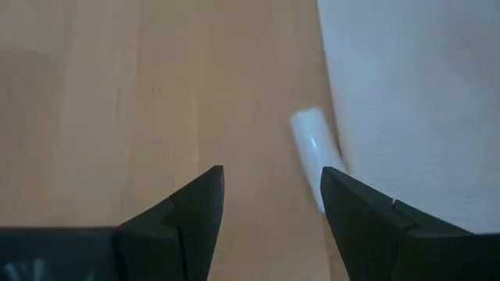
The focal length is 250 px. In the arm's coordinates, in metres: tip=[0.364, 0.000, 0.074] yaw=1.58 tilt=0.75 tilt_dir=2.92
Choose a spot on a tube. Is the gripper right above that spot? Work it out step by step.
Tube: pixel (310, 148)
Where the gripper would land: (240, 203)
Error right in the image: about 0.047 m
Error up in the image: about 0.038 m
Image right, in the arm's axes = (cos(yaw), sin(yaw)) = (cos(1.58), sin(1.58)) = (-0.009, 1.000)
Image up, in the arm's axes = (-sin(yaw), cos(yaw)) = (-1.000, -0.009)
Move = error right * image right + error up * image up = 0.047 * (-0.009, 1.000) + 0.038 * (-1.000, -0.009) = (-0.038, 0.047) m
Goal = tip + move = (0.364, 0.000) + (-0.038, 0.047) = (0.326, 0.047) m
Length of the move = sqrt((-0.038)^2 + 0.047^2) = 0.060 m
Lined up (within 0.02 m)? 0.060 >= 0.02, so no
